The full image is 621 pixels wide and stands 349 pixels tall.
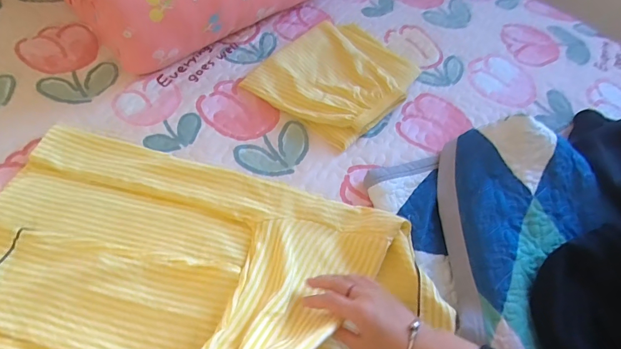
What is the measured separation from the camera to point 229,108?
2.177 feet

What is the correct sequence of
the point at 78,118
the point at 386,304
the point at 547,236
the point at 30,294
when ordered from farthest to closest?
the point at 78,118 > the point at 547,236 > the point at 30,294 > the point at 386,304

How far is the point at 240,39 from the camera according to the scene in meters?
0.756

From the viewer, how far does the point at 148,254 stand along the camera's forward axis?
0.492 m

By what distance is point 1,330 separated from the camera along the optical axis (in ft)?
1.414

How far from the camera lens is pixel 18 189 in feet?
1.752

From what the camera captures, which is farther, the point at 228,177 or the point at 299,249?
the point at 228,177

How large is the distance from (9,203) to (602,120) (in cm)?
97.0

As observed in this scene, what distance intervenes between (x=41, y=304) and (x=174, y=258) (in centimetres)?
16.5

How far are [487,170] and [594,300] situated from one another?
20.7 centimetres

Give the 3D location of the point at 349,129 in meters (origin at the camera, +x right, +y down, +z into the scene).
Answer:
(0.068, -0.078, 0.621)

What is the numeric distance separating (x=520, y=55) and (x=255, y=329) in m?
0.783

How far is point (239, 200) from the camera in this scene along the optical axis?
21.63 inches

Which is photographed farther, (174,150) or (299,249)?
(174,150)

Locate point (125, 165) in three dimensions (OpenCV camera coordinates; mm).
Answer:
(-294, -14, 569)

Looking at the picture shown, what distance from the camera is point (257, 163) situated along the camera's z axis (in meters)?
0.611

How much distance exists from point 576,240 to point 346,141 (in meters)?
0.356

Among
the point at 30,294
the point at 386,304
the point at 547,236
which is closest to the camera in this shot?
the point at 386,304

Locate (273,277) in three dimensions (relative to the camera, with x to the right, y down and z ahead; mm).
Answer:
(-49, 134, 466)

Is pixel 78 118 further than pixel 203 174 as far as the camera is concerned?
Yes

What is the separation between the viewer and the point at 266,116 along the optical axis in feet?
2.162

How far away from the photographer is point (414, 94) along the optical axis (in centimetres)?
71.8

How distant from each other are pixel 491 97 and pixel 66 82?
821 mm
